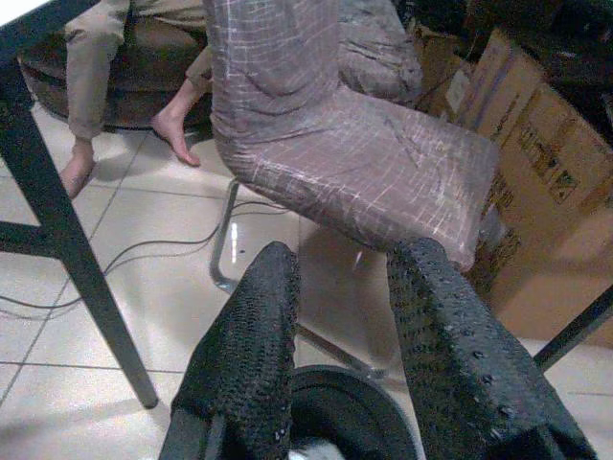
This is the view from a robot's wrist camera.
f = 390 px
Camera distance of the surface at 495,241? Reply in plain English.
The camera is separated from the surface at 495,241 by 0.889 m.
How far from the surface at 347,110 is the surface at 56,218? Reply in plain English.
The vector from the surface at 56,218 to the surface at 347,110 has a length of 0.572 m.
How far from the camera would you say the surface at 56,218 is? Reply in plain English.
The distance from the camera to the surface at 56,218 is 0.352 m.
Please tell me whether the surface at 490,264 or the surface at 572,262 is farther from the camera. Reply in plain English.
As for the surface at 490,264 and the surface at 572,262, the farther away is the surface at 490,264.
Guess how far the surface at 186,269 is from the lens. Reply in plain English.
The estimated depth of the surface at 186,269 from the camera is 0.928 m.
